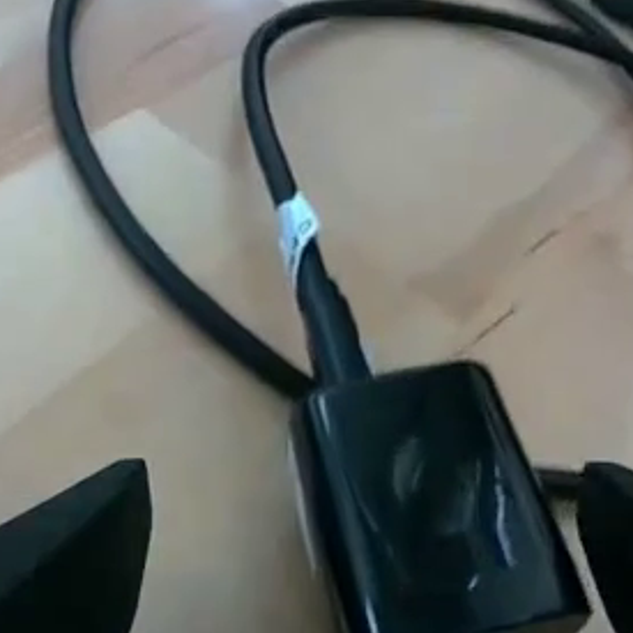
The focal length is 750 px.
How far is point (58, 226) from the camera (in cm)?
15.2
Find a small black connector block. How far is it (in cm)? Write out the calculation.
Position in the image: (447, 574)
Endpoints: (317, 557), (539, 496)
Apparent span = sqrt((539 - 317)**2 + (557 - 496)**2) = 230 px
Physical span ~ 3.1 cm
Distance from the camera = focal length * physical span / apparent span = 750 * 3.1 / 230 = 10.1 cm
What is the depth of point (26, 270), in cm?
14.4
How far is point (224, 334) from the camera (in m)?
0.142
